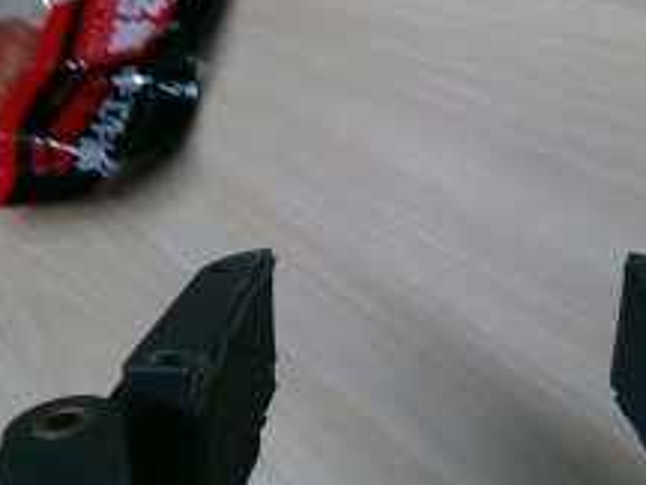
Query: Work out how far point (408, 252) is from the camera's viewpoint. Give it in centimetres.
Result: The range from the camera to point (408, 252) is 16.6 centimetres.
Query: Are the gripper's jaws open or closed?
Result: They are open
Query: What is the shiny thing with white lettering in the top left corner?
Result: A red and black food packet
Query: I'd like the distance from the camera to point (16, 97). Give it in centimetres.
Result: The distance from the camera to point (16, 97) is 23.9 centimetres.
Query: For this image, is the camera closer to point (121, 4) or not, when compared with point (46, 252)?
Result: no
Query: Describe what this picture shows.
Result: Two dark gripper fingers reach over a pale wood-grain surface, with part of a glossy red and black packet lying at the upper left.
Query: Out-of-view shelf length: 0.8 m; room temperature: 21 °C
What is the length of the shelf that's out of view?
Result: 0.8 m
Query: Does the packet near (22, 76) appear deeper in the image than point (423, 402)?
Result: yes
